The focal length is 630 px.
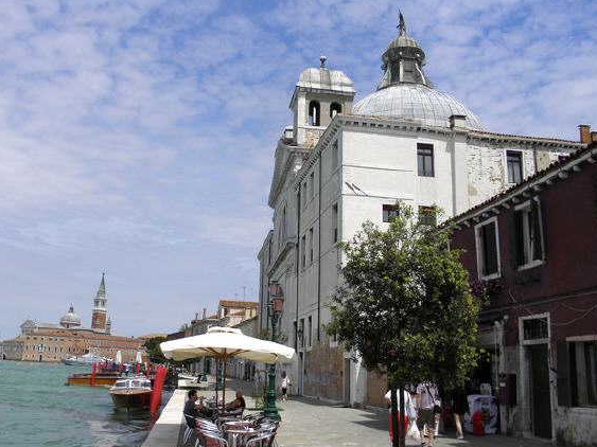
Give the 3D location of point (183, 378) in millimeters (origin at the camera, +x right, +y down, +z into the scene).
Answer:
(-10646, 14440, 58017)

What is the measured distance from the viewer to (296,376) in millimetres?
32973

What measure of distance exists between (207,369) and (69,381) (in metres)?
21.2

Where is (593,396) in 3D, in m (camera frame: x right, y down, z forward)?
(5.53, 3.26, 11.86)

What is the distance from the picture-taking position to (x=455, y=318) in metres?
7.79

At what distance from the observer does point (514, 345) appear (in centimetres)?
1434

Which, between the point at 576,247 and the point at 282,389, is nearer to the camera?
the point at 576,247

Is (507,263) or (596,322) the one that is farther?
(507,263)

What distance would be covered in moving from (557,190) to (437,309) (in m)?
6.48

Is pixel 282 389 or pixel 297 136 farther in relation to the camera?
pixel 297 136

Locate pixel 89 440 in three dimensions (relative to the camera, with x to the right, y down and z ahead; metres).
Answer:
(-6.86, 7.12, 20.40)

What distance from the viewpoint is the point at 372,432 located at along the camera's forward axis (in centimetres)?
1511

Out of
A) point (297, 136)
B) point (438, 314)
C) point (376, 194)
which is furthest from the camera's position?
point (297, 136)

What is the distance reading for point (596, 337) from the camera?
1160cm

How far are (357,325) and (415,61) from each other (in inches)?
1389

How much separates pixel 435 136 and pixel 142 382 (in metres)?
18.5

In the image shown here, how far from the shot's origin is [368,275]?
818 cm

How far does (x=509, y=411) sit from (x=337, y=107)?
2875cm

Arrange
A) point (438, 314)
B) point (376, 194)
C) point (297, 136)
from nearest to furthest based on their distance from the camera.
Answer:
point (438, 314)
point (376, 194)
point (297, 136)

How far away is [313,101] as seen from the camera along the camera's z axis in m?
40.2

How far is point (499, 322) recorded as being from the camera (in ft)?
49.0

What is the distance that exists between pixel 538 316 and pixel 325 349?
15402mm

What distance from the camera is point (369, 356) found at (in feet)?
26.1
